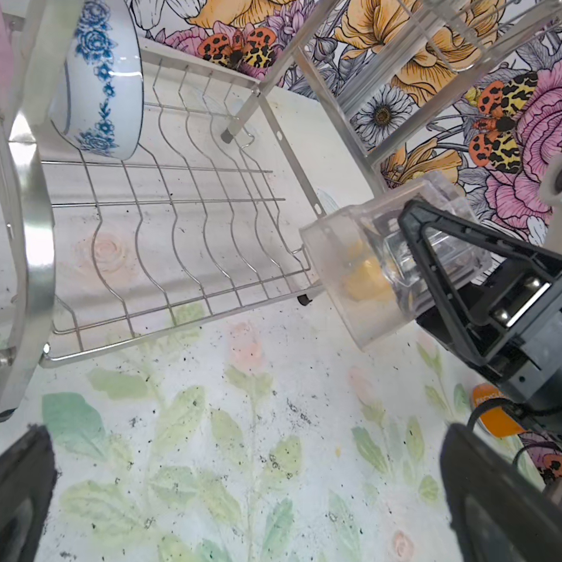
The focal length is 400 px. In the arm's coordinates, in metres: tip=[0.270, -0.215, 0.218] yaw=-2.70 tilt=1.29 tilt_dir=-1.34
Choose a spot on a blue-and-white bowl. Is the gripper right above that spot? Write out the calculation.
Blue-and-white bowl: pixel (98, 100)
Going straight down, the gripper lands at: (30, 553)
Error right in the picture ≈ -0.059 m, after correcting for the viewing angle (in raw pixels, the point is right of the landing spot)
Error up in the picture ≈ 0.202 m
Picture right, in the arm's axes = (cos(yaw), sin(yaw)) = (cos(-2.70), sin(-2.70)) = (-0.904, -0.427)
Picture up, in the arm's axes = (-sin(yaw), cos(yaw)) = (0.427, -0.904)
Move = error right × picture right + error up × picture up = -0.059 × (-0.904, -0.427) + 0.202 × (0.427, -0.904) = (0.140, -0.157) m
Goal = tip + move = (0.270, -0.215) + (0.140, -0.157) = (0.410, -0.372) m
Length of the move = √(0.140² + (-0.157)²) = 0.210 m
Lined up (within 0.02 m)? 0.210 ≥ 0.02, so no
